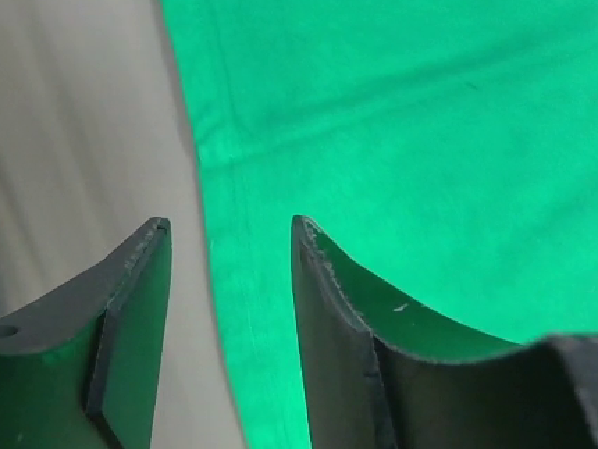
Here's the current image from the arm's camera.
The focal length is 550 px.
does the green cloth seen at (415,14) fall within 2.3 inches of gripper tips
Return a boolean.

False

